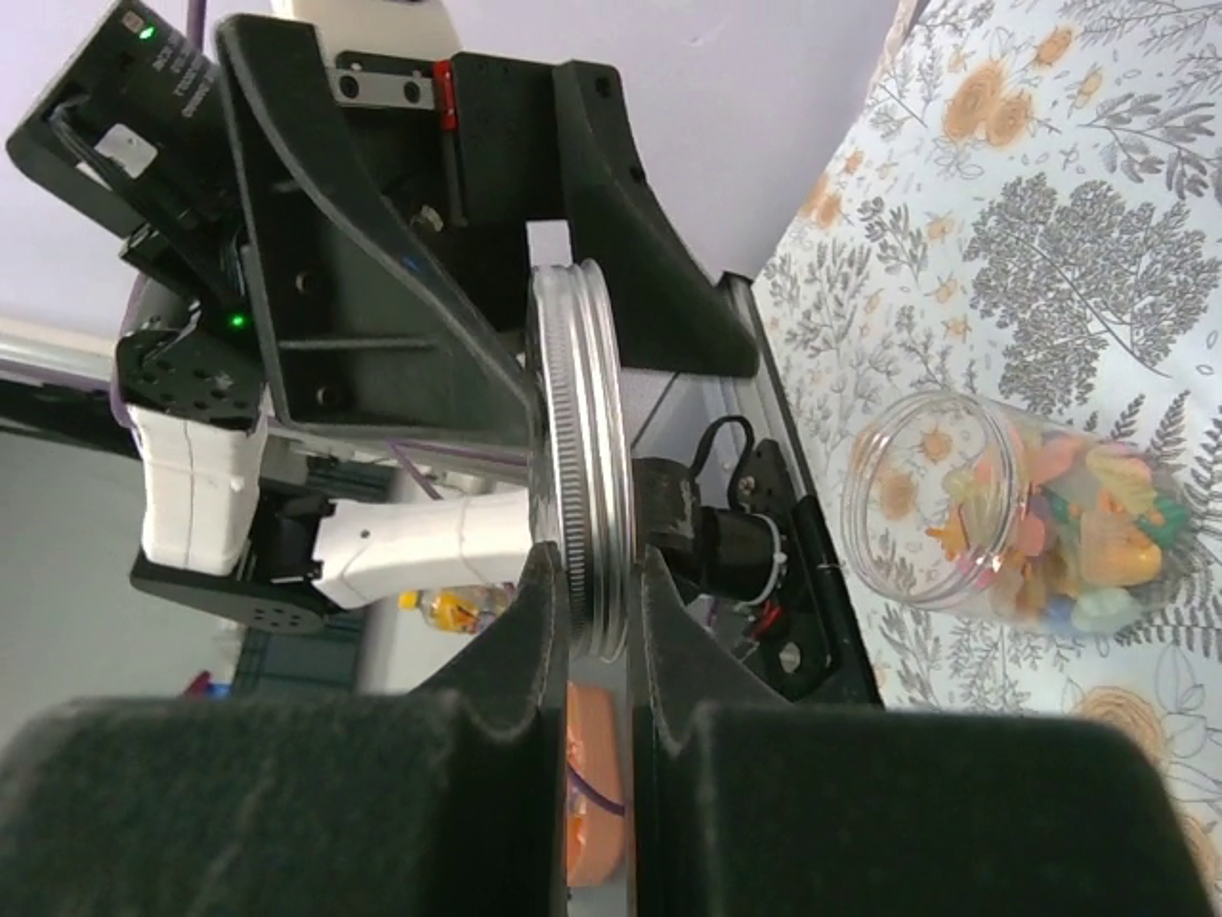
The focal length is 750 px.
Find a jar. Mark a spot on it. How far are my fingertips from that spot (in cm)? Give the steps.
Where the fingertips would meet: pixel (604, 563), depth ≈ 14.9 cm
Jar: pixel (990, 511), depth ≈ 30.0 cm
Ahead = object depth - fingertip depth = 30.0 - 14.9 = 15.1 cm
Right of the fingertips ≈ 15.4 cm
Down from the fingertips ≈ -0.1 cm
Distance = sqrt(ahead^2 + right^2 + down^2) = sqrt(15.1^2 + 15.4^2 + (-0.1)^2) = 21.6 cm
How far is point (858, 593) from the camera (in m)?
0.45
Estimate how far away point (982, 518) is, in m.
0.30
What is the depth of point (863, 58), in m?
0.58
